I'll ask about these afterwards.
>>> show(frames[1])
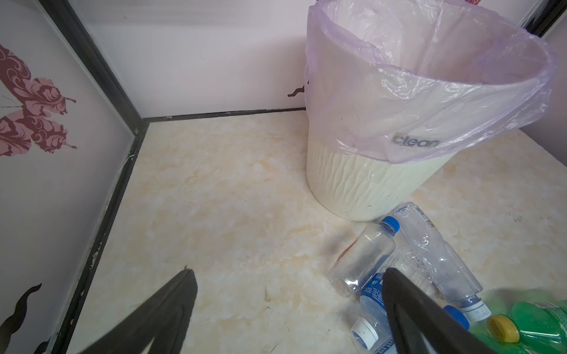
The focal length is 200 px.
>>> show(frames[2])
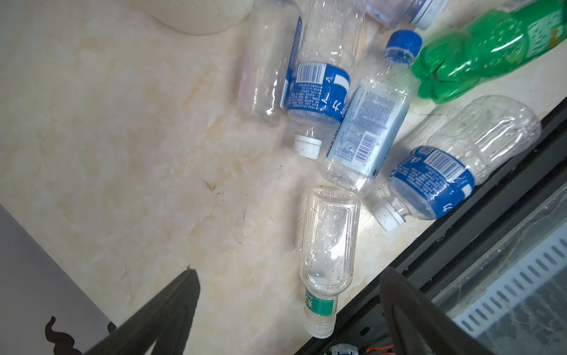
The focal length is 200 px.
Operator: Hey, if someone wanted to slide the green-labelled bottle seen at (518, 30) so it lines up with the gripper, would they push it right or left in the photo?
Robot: left
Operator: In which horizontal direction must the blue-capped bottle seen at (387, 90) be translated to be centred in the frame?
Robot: left
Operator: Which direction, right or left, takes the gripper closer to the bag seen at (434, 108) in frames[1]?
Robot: right
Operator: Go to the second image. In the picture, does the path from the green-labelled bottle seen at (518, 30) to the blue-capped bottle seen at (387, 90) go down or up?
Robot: down
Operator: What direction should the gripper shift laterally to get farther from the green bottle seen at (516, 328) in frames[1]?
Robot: left
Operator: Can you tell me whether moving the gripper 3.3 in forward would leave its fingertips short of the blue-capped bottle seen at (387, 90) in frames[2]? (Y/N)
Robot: Y.
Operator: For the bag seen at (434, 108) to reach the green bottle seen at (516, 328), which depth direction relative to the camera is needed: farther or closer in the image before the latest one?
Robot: farther
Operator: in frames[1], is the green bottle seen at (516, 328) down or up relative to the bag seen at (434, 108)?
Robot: down
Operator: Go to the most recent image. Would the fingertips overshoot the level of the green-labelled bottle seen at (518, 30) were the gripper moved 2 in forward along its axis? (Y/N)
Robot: N.
